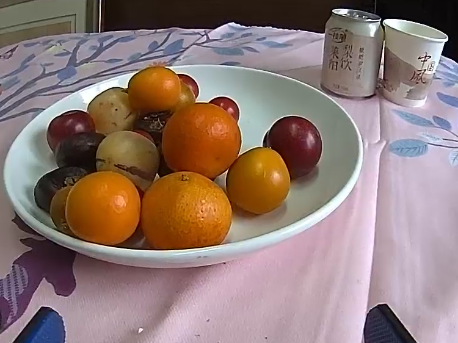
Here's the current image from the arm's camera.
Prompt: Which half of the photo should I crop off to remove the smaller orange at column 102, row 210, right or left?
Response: left

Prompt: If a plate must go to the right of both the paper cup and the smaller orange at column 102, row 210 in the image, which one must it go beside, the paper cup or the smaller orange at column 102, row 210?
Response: the paper cup

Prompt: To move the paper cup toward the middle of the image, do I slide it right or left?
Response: left

